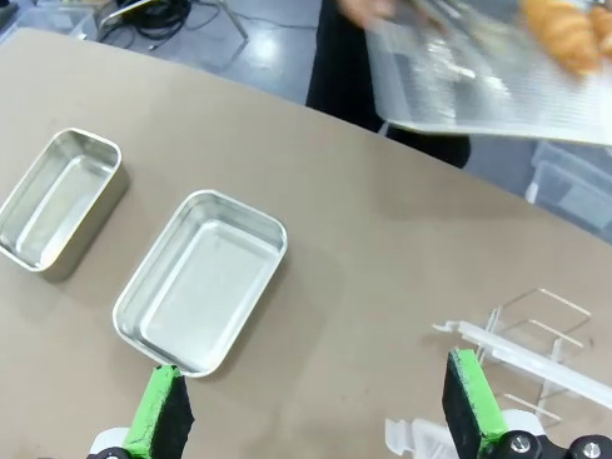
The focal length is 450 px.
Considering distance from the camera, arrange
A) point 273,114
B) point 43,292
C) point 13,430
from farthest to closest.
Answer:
1. point 273,114
2. point 43,292
3. point 13,430

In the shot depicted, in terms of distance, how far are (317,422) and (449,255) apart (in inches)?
9.47

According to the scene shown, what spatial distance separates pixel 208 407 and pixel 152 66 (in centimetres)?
51.0

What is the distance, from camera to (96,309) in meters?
0.487

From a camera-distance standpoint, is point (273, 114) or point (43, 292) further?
point (273, 114)

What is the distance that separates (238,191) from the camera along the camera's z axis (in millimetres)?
552

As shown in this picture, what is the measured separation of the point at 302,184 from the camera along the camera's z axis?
0.555 meters

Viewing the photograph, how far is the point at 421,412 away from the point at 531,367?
15.9 cm

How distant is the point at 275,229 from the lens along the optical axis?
485 millimetres

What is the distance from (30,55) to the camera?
0.700m

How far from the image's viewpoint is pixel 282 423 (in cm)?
43.3

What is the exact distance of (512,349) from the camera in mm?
323

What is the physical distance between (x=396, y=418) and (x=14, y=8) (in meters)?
2.828

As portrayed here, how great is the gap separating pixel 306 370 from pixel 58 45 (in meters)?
0.711

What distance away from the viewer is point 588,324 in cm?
46.9

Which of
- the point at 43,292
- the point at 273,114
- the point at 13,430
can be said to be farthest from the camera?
the point at 273,114

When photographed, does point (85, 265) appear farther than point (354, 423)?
Yes

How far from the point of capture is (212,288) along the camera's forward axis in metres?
0.498

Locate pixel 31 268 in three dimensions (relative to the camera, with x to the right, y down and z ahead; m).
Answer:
(-0.318, 0.040, 0.461)

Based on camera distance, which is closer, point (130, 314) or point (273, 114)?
point (130, 314)

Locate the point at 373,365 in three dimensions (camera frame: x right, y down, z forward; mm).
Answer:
(71, 142, 458)

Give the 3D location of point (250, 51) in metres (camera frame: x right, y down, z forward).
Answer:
(-0.235, -0.766, 1.850)

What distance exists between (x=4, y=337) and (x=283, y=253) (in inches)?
14.61
